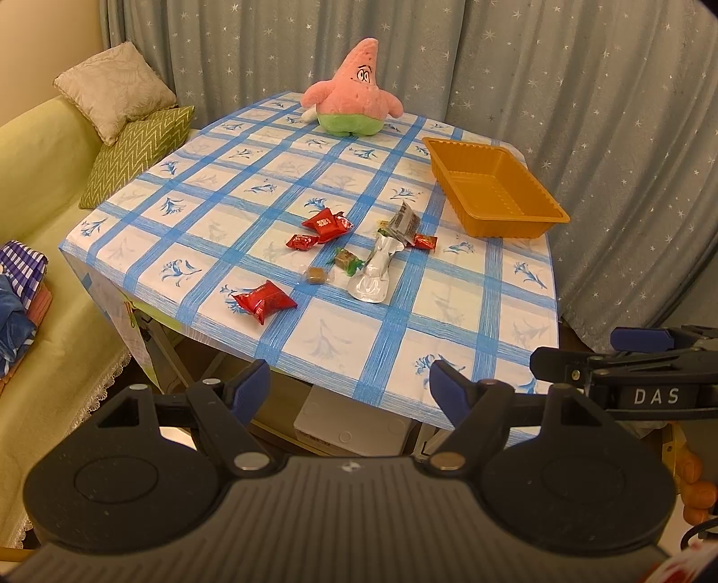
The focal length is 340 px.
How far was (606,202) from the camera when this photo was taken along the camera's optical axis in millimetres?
891

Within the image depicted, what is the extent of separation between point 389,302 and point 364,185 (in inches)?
10.98

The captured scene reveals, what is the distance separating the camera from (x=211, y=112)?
124.9 centimetres

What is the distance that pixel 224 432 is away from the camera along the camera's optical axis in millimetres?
68

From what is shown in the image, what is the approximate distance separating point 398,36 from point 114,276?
3.331ft

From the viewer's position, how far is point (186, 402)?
0.09 m

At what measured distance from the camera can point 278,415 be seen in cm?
90.9

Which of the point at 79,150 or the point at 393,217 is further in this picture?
the point at 79,150

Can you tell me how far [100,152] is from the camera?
98.2 centimetres

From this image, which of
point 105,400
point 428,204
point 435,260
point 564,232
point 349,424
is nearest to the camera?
point 435,260

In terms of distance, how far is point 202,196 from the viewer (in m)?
0.54

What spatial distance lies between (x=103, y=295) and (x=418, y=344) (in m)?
0.59

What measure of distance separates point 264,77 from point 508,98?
85.4 cm

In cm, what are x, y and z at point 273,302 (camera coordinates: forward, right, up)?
(37.5, -8.7, -2.2)

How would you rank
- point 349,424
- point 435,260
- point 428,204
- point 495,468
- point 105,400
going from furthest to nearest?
point 105,400 > point 349,424 > point 428,204 > point 435,260 > point 495,468

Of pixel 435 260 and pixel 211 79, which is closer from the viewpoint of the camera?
pixel 435 260

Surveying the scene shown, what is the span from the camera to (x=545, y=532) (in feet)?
0.12

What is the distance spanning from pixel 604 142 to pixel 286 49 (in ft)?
3.69

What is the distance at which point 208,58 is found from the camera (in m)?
1.05

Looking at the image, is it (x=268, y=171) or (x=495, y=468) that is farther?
(x=268, y=171)

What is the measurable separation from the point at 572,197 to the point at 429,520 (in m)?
1.27

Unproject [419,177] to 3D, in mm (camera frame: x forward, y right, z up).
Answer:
(651, 141, 217)

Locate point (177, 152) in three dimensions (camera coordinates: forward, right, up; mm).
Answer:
(647, -392, 298)
